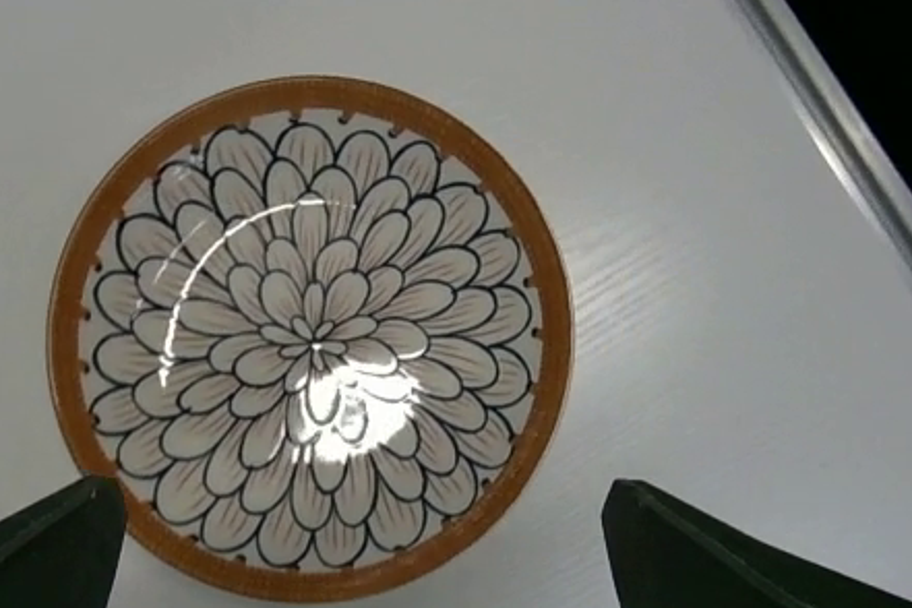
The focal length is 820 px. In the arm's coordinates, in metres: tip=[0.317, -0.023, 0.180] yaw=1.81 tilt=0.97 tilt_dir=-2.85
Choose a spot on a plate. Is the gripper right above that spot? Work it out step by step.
Plate: at (311, 313)
Spot straight below the gripper: (395, 485)
Error right in the picture ≈ -0.035 m
Error up in the picture ≈ 0.072 m
Picture right, in the arm's axes = (cos(yaw), sin(yaw)) = (cos(1.81), sin(1.81)) = (-0.237, 0.972)
Picture up, in the arm's axes = (-sin(yaw), cos(yaw)) = (-0.972, -0.237)
Move = error right × picture right + error up × picture up = -0.035 × (-0.237, 0.972) + 0.072 × (-0.972, -0.237) = (-0.062, -0.051) m
New position = tip + move = (0.317, -0.023) + (-0.062, -0.051) = (0.255, -0.074) m
Length of the move = √((-0.062)² + (-0.051)²) = 0.080 m
Lined up (within 0.02 m)? 0.080 ≥ 0.02, so no
